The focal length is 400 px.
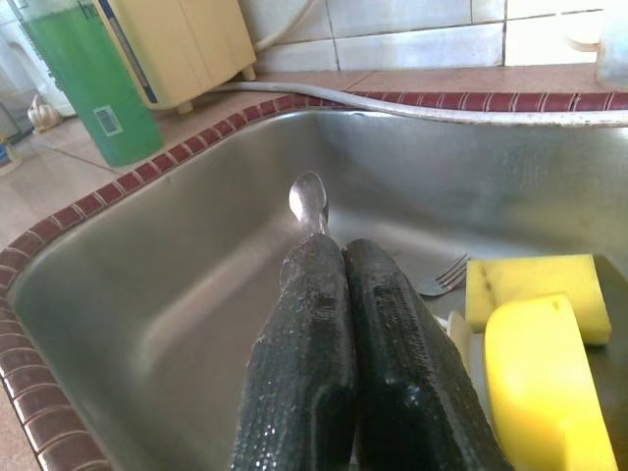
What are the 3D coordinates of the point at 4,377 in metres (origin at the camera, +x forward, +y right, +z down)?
(0.185, -0.145, 0.069)

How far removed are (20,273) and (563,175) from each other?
400mm

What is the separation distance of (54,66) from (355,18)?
0.29m

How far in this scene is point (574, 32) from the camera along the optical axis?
301 millimetres

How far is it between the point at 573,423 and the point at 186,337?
32.4cm

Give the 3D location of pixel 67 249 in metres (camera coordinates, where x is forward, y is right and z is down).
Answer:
(0.323, -0.202, 0.016)

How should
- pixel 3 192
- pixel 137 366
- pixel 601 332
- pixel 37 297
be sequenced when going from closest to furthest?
1. pixel 601 332
2. pixel 37 297
3. pixel 137 366
4. pixel 3 192

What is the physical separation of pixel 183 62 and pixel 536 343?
42.4cm

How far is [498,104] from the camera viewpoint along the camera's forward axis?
0.958ft

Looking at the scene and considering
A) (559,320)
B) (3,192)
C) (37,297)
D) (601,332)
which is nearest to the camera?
(559,320)

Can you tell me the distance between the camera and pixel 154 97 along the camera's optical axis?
0.43 m

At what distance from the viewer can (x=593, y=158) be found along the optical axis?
25.6cm

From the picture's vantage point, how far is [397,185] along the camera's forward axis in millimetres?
389

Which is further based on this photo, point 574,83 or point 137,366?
point 137,366

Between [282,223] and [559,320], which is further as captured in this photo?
[282,223]

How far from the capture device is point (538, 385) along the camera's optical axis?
0.598 ft

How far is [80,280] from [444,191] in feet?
1.06

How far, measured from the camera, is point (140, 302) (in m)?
0.38

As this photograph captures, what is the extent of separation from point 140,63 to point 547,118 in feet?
1.24

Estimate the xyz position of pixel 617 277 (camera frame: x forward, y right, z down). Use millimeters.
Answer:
(283, 223, 34)

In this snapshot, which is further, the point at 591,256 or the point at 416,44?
the point at 416,44

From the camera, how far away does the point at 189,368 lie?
36.3cm

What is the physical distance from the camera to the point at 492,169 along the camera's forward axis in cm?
31.1
